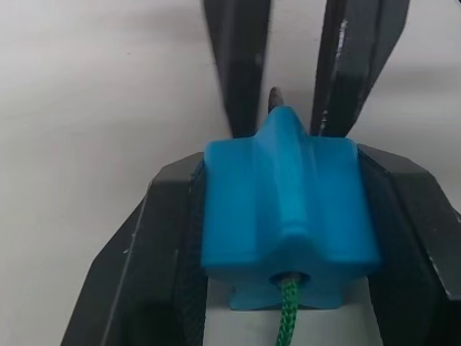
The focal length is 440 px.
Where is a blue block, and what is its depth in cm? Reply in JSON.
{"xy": [286, 225], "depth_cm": 6.7}
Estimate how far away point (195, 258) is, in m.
0.069
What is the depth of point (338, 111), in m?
0.097
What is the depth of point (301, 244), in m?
0.067
